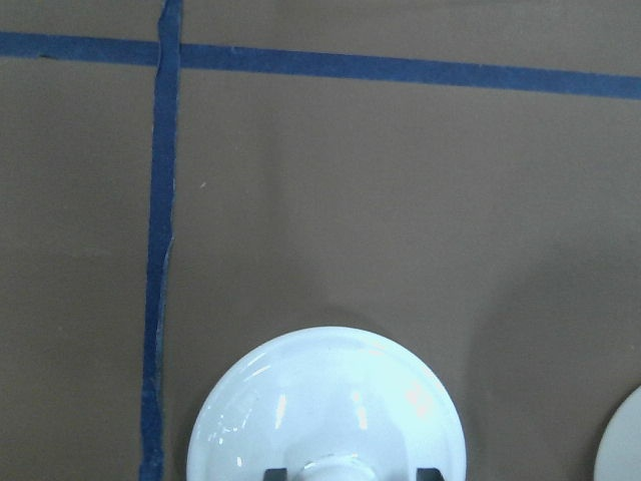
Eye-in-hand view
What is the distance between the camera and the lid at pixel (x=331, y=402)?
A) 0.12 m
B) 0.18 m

B

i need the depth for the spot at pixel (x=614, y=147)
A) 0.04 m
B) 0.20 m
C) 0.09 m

B

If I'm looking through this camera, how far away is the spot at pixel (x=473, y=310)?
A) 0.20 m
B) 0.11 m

A

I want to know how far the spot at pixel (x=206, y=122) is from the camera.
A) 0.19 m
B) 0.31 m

A

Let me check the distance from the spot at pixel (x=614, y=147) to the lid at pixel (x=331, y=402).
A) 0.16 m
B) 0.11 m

A

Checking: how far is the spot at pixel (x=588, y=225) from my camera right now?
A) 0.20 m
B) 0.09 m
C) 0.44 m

A

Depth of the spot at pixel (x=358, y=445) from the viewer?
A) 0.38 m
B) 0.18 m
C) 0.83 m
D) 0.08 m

B

